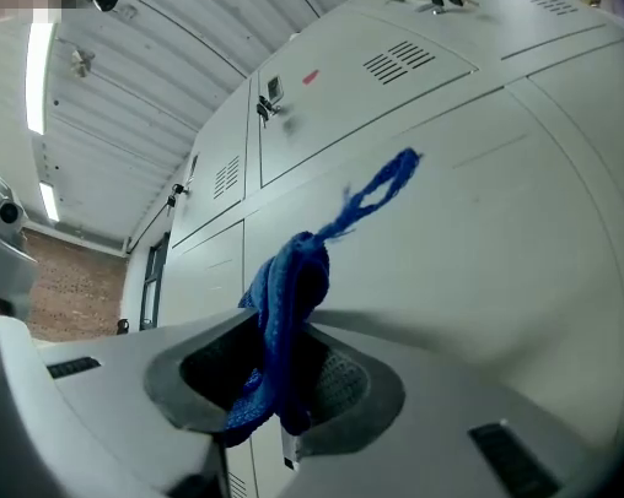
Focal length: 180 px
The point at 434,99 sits five inches from the camera.
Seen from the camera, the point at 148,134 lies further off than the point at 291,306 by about forty-three inches.
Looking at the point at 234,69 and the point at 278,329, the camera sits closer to the point at 278,329.
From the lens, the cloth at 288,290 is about four inches away.
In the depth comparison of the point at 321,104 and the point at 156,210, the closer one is the point at 321,104.
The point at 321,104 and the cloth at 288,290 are nine inches apart.
